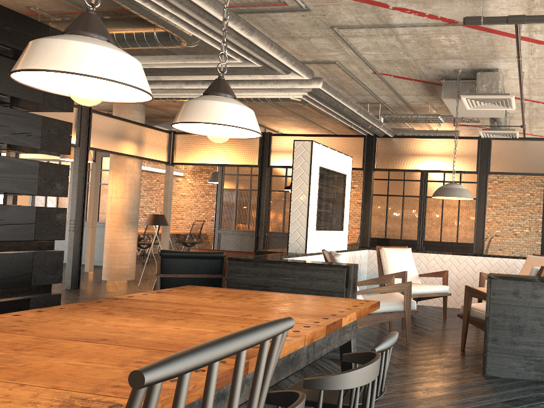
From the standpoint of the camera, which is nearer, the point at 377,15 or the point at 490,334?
the point at 490,334

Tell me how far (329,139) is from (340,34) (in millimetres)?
3937

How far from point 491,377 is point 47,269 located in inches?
155

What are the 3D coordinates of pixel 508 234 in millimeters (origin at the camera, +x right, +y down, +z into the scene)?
(5786, 764, 11904)

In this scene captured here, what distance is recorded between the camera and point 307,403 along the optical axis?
6.96ft

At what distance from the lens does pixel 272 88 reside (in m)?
6.34

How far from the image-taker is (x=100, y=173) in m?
12.8

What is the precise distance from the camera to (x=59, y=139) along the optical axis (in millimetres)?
5301

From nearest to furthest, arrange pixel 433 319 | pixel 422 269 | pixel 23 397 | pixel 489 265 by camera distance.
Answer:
1. pixel 23 397
2. pixel 433 319
3. pixel 489 265
4. pixel 422 269

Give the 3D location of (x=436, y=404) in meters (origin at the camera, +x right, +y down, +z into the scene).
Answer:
(1.07, 1.35, 3.28)

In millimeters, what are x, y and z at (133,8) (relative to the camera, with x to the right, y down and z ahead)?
(-1008, -1494, 4488)

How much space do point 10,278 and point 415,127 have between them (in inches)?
274

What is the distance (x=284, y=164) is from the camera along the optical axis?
31.4 ft

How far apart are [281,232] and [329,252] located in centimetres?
562

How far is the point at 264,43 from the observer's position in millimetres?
4750

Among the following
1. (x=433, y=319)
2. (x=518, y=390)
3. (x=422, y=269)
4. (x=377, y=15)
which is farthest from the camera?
(x=422, y=269)

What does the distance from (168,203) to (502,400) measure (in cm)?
817

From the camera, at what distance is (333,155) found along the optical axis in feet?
21.5

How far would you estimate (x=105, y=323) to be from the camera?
210 centimetres

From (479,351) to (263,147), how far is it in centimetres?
604

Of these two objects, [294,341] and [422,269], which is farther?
[422,269]

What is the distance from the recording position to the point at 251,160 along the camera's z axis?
9869 mm
